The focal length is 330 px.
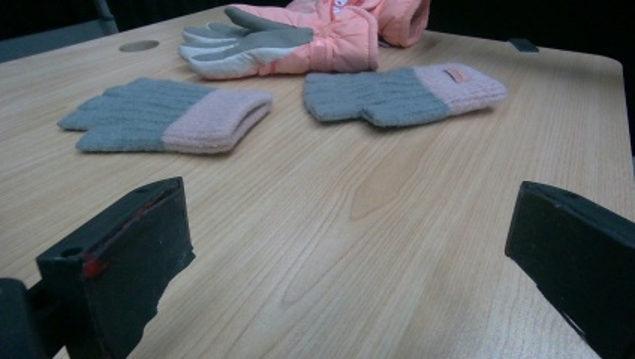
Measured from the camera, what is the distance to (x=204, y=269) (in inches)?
6.00

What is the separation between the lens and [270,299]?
5.51 inches

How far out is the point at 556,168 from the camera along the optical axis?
20.7 cm

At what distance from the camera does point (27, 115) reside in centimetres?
27.8

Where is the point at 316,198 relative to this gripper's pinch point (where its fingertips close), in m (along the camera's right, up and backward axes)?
(-0.010, -0.003, -0.075)

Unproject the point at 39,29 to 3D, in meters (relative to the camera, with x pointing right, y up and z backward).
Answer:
(-1.227, 0.666, -1.426)

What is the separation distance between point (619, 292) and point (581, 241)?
0.011 metres

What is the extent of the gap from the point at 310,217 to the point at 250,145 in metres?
0.084

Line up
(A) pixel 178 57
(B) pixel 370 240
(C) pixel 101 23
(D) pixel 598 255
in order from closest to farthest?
(D) pixel 598 255
(B) pixel 370 240
(A) pixel 178 57
(C) pixel 101 23

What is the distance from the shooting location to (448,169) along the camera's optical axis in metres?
0.207

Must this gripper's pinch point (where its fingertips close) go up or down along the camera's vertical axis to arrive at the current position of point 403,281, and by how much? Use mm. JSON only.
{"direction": "down", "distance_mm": 38}

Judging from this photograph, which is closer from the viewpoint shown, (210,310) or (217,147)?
(210,310)

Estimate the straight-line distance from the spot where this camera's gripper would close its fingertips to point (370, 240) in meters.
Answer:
0.059

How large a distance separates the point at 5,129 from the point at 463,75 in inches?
15.13

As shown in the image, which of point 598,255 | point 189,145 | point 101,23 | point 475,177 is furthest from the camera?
point 101,23

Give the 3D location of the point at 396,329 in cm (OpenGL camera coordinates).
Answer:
(3.1, -6.0, -12.9)

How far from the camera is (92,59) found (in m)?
0.392

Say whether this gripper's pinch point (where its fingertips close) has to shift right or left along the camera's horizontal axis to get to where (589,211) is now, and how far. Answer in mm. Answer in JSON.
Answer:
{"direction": "right", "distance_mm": 49}

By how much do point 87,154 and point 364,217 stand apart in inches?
7.89

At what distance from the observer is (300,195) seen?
192 millimetres

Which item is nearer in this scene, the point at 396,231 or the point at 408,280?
the point at 408,280

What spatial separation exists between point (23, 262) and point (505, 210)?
0.249 metres

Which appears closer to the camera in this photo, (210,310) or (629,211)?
(210,310)

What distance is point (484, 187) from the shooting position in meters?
0.194

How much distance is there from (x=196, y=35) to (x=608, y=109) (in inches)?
15.46

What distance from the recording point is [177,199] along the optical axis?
3.36 inches

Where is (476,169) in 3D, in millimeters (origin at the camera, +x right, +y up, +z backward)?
(102, 6, -207)
